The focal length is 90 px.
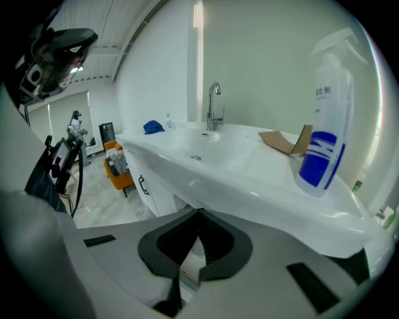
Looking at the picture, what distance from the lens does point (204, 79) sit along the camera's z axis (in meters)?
0.66

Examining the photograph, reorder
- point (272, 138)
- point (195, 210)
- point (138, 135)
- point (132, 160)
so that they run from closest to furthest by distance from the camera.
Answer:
1. point (195, 210)
2. point (272, 138)
3. point (132, 160)
4. point (138, 135)

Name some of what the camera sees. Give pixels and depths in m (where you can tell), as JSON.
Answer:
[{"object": "dark handle", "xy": [141, 182], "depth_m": 0.452}, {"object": "spray bottle", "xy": [323, 156]}, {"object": "orange seat", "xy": [122, 177], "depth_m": 0.885}]

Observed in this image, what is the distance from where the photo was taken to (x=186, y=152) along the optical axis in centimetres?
56.6

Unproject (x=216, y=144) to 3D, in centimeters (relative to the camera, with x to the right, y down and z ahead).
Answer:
(8.9, -9.3, 46.5)

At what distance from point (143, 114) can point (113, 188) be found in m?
1.21

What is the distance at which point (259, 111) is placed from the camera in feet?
1.75

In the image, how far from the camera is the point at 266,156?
8.84 inches

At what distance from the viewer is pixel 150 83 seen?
857 mm

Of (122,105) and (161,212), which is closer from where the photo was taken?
(161,212)

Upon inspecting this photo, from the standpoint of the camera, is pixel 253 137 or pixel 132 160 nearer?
pixel 253 137

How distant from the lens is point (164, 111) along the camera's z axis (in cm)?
86.4

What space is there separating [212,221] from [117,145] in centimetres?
237.7

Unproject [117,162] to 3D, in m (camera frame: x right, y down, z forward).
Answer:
(-0.881, -0.002, 0.808)

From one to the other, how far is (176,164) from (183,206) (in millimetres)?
235

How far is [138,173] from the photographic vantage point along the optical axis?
1.656ft

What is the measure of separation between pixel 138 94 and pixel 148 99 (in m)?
0.42

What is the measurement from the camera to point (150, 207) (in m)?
0.67
